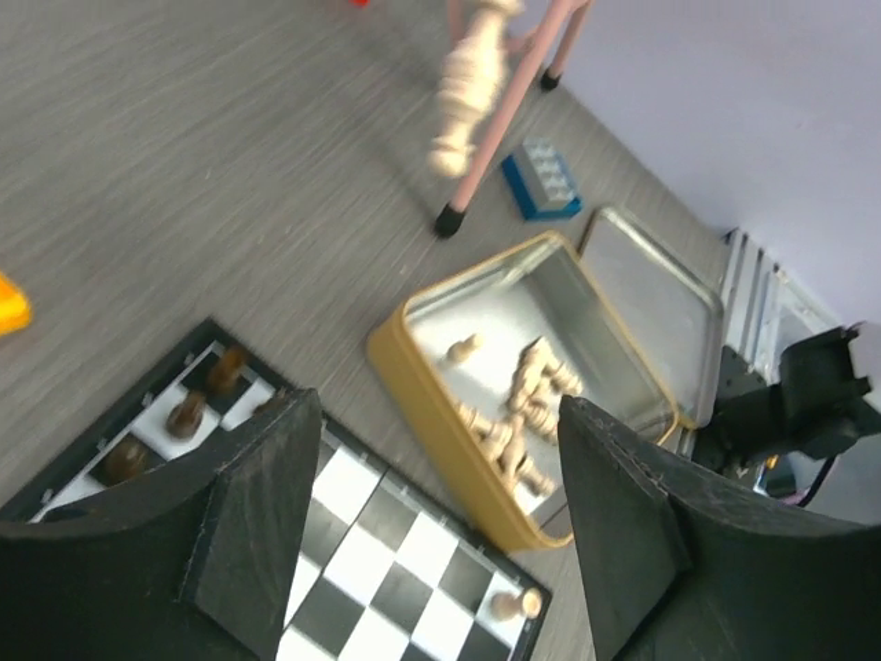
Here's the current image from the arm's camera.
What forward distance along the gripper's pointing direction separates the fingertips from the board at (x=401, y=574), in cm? 3.3 cm
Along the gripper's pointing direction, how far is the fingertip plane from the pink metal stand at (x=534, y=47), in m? 0.342 m
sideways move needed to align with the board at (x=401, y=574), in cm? 2.4 cm left
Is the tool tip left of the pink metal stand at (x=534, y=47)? Yes
